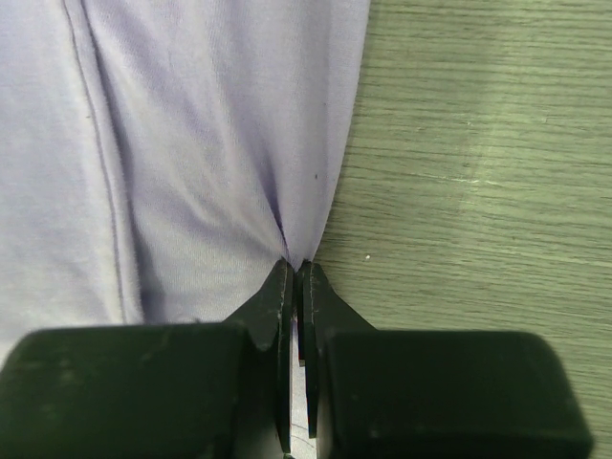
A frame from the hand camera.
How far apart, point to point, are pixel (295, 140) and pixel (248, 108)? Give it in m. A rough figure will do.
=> 0.02 m.
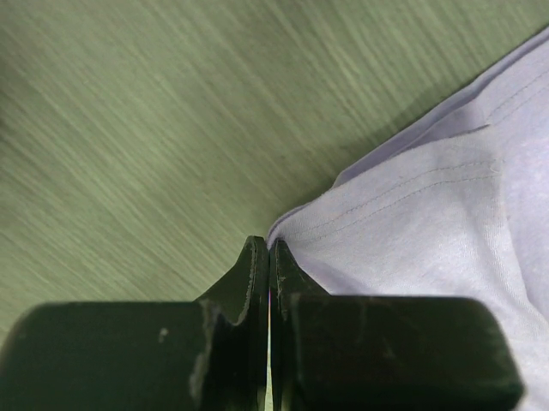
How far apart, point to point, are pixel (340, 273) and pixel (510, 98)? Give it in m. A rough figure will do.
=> 0.11 m.
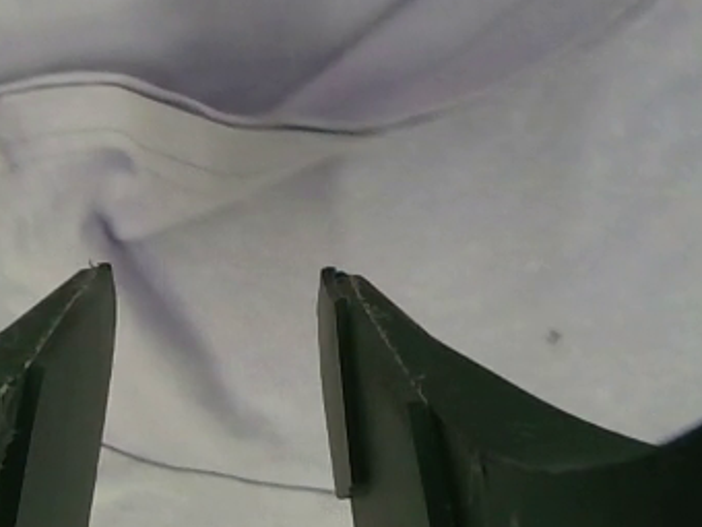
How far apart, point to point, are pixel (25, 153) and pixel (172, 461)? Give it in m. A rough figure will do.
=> 0.10 m.
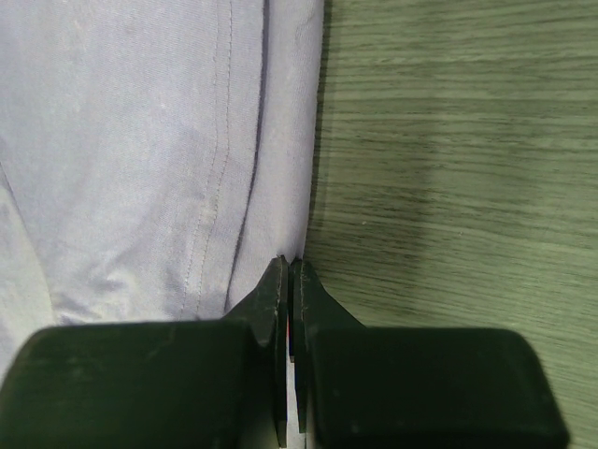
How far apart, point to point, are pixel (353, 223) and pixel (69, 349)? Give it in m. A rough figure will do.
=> 0.11 m.
